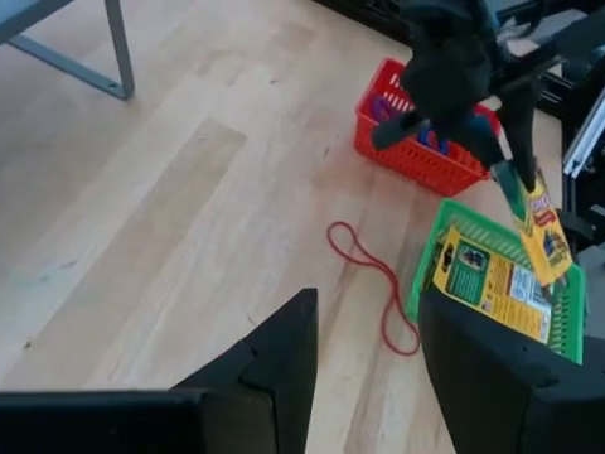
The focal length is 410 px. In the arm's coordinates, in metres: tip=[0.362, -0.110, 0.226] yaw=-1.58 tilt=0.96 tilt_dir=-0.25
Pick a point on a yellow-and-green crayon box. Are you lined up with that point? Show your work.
Yellow-and-green crayon box: at (545, 233)
Spot straight below the gripper: (245, 419)
Offset right in the image: about 0.193 m
Offset up in the image: about 0.120 m
Image right, in the arm's axes = (cos(yaw), sin(yaw)) = (cos(-1.58), sin(-1.58)) = (-0.009, -1.000)
Image up, in the arm's axes = (-sin(yaw), cos(yaw)) = (1.000, -0.009)
Move = offset right * image right + offset up * image up = 0.193 * (-0.009, -1.000) + 0.120 * (1.000, -0.009) = (0.118, -0.194) m
Goal = tip + move = (0.362, -0.110) + (0.118, -0.194) = (0.480, -0.304) m
Length of the move = sqrt(0.118^2 + (-0.194)^2) = 0.227 m
Lined up (within 0.02 m)? 0.227 >= 0.02, so no
